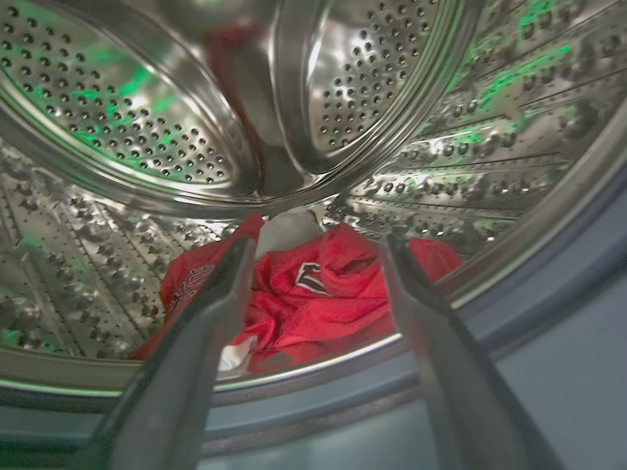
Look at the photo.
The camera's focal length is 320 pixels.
Operator: I'm wondering how far pixel (360, 391) is from pixel (226, 435). Answer in centimetres.
Robot: 7.3 cm.
Operator: Distance from pixel (355, 407) to pixel (551, 303)? Answer in centimetres.
Robot: 10.9 cm.
Operator: Which has the larger distance to the camera, pixel (355, 407) or pixel (551, 303)?
Robot: Pixel (355, 407).
Operator: Say the depth of pixel (337, 448). Answer in centimetres.
Robot: 15.6 cm.
